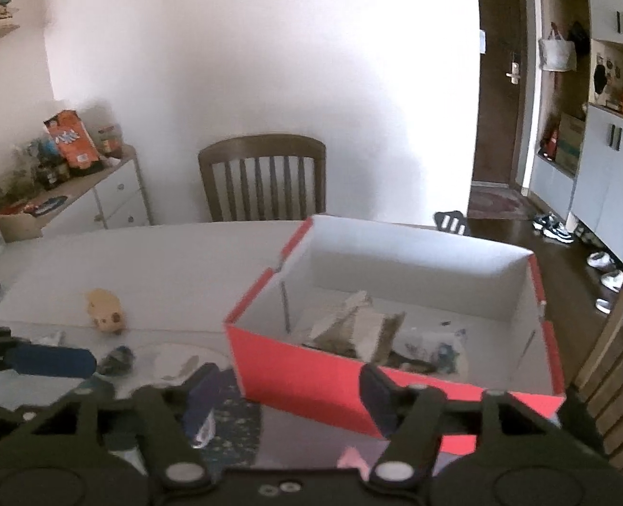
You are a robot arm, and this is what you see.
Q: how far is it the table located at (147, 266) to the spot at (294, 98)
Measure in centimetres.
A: approximately 84.0 cm
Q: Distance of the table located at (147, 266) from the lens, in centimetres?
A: approximately 57.1 cm
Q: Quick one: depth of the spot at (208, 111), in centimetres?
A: approximately 118.1 cm
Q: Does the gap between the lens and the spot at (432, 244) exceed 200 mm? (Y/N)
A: Y
